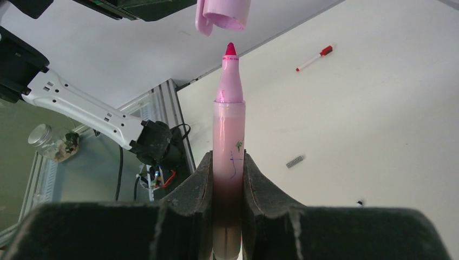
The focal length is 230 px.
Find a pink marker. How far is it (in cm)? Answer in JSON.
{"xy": [228, 104], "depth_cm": 9.9}
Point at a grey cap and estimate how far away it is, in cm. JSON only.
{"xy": [40, 135], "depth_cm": 69.1}
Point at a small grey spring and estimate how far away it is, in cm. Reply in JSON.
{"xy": [300, 158], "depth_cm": 48.5}
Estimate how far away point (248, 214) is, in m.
0.074
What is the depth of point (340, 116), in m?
0.501
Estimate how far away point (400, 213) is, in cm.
3.4
